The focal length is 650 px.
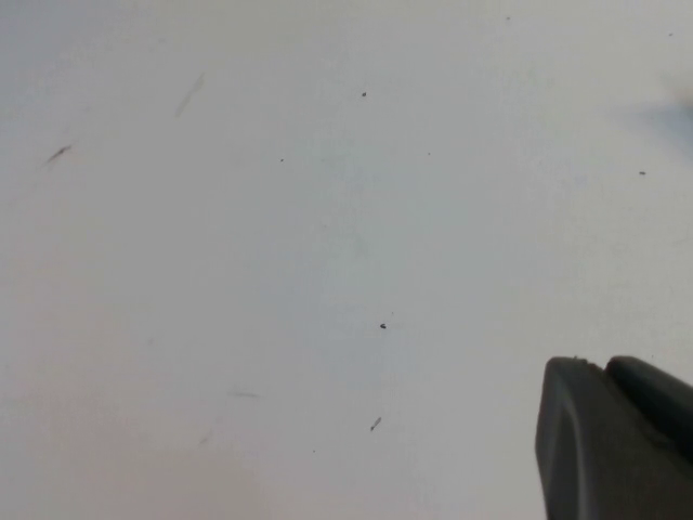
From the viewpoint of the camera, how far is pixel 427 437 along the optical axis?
26.8cm

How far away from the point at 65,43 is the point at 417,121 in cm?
34.2

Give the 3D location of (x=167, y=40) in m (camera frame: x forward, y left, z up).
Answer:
(0.541, 0.144, 0.188)

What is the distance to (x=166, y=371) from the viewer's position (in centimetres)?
31.3

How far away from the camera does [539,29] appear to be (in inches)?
18.21

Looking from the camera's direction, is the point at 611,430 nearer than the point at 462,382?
Yes

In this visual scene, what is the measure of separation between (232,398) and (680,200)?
0.24 m

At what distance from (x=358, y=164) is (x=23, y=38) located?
15.16 inches

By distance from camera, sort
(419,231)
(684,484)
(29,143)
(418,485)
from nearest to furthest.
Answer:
(684,484), (418,485), (419,231), (29,143)

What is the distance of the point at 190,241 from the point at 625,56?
298 millimetres

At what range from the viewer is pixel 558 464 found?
10.2cm

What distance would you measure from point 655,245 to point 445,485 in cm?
15.8

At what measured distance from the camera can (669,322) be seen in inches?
11.22

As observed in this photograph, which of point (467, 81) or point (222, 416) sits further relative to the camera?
point (467, 81)

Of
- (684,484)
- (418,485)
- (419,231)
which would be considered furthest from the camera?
(419,231)

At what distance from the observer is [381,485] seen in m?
0.26

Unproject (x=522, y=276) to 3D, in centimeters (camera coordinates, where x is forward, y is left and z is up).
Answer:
(31.6, -8.7, -0.4)

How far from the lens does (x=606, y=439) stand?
0.08m

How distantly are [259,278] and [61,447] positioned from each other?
0.12 metres

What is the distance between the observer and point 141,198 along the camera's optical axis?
15.91 inches

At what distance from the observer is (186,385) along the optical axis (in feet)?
1.00

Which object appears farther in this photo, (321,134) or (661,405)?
(321,134)

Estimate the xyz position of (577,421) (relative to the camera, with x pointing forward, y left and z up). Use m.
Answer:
(0.090, -0.032, -0.021)
